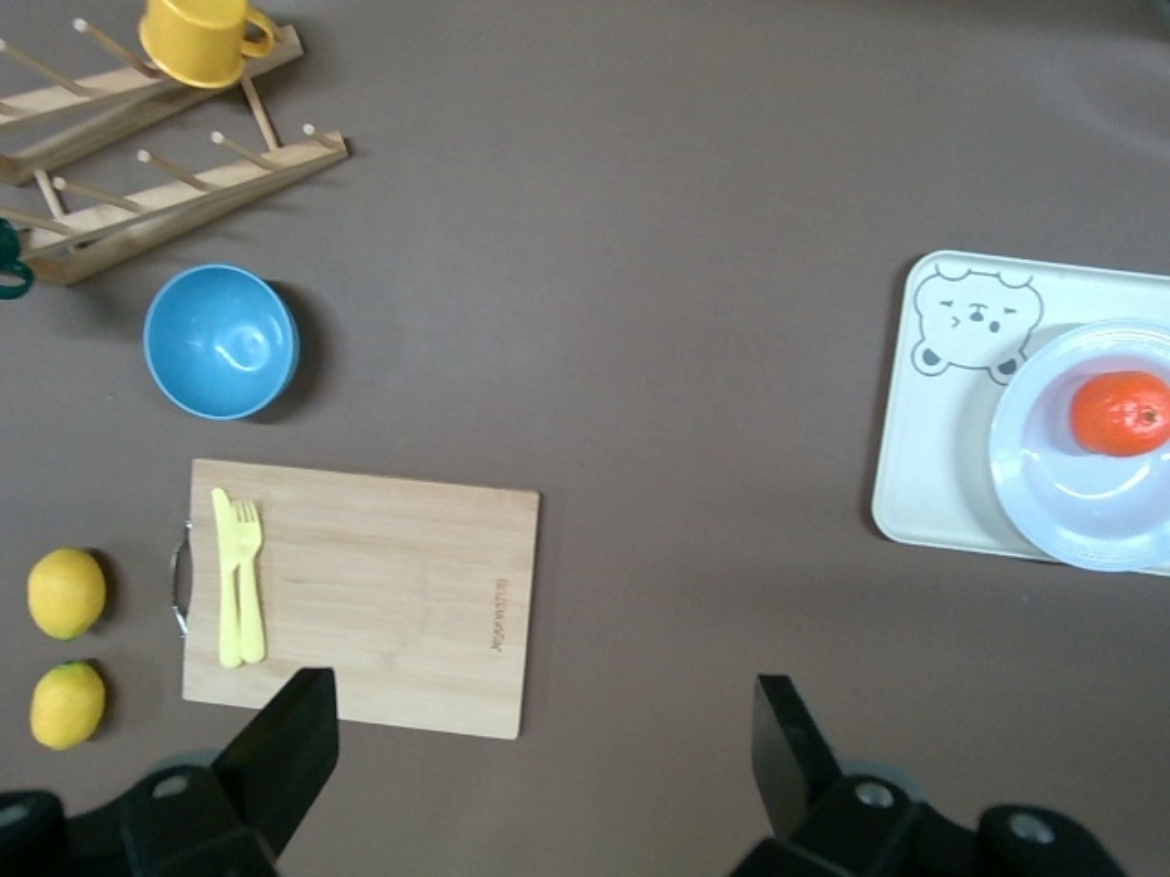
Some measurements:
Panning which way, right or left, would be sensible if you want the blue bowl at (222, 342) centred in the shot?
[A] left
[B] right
[A] left
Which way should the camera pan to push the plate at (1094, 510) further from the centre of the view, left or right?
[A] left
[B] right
[A] left
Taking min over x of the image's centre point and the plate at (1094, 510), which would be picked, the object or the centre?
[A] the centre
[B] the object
[A] the centre
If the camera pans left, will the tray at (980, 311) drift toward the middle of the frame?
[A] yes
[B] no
[B] no
